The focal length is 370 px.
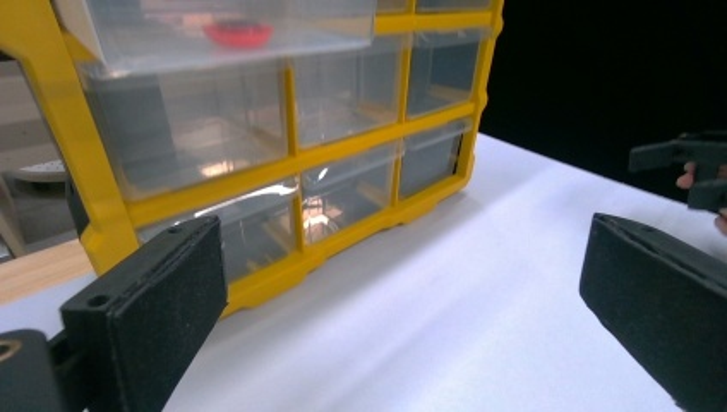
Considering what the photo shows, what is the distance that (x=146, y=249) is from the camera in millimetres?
75

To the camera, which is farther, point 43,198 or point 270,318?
point 43,198

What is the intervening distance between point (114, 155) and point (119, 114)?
2.3 cm

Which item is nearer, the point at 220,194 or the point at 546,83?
the point at 220,194

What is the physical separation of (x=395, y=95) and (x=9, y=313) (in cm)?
36.6

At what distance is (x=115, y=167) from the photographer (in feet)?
0.673

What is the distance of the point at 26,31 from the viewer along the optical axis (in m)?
0.152

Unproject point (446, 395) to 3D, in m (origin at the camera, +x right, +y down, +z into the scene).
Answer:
(0.057, 0.130, 0.255)

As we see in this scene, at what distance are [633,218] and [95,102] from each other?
0.543 metres

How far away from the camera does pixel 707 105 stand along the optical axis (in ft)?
2.571

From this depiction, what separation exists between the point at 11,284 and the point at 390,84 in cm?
39.6

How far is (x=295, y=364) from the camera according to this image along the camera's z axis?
270 mm

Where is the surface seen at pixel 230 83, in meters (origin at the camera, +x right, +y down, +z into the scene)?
(-0.084, -0.078, 0.235)

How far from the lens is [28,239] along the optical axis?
1298mm

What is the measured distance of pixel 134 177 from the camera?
0.705 feet

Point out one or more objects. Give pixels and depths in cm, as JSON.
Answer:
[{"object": "organizer", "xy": [283, 162], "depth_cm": 27.9}]

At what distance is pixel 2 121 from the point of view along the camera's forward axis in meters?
1.040

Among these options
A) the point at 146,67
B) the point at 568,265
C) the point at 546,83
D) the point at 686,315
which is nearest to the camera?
the point at 686,315
